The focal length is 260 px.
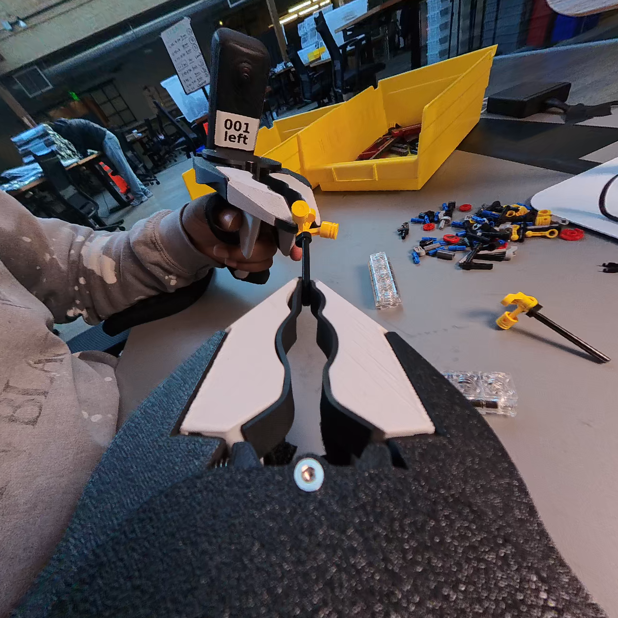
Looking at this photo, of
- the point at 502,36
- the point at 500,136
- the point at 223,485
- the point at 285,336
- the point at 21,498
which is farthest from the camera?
the point at 502,36

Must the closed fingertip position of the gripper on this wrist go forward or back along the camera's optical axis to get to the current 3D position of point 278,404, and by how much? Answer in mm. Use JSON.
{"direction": "back", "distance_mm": 83}

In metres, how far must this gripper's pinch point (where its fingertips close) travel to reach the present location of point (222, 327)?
0.183

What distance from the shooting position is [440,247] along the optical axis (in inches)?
10.74

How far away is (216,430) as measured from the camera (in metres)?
0.064

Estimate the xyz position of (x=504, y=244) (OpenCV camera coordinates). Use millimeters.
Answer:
(188, -62, 250)

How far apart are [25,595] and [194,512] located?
224 mm

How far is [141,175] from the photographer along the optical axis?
183.22 inches

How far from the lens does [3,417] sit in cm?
18.1

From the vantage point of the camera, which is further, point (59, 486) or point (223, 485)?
point (59, 486)

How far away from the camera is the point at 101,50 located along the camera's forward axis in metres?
4.880

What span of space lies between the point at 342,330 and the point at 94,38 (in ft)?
25.791

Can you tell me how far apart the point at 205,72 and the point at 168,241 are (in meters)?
2.190

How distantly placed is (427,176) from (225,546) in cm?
45.3

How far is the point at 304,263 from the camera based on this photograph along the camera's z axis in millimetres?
145

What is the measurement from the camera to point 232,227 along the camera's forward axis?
0.207 m

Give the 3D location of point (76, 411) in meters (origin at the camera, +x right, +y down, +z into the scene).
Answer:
(-0.196, 0.087, 0.218)

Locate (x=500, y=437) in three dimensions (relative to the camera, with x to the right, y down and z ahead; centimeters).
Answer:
(11.1, 7.4, 15.0)

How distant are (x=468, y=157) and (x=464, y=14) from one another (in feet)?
18.971

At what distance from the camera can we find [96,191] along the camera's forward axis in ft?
13.812

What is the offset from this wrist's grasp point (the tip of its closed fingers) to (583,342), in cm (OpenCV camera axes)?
(17.2, 3.6, 1.0)

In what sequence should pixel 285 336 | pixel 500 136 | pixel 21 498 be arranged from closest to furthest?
pixel 285 336, pixel 21 498, pixel 500 136

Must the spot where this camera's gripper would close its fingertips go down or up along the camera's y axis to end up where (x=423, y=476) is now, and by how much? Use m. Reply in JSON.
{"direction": "down", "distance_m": 0.050}

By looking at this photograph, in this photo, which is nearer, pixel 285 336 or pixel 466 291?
pixel 285 336

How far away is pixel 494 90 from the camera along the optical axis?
2679mm

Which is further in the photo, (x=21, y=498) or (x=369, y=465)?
(x=21, y=498)

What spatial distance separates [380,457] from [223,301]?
31.2 centimetres
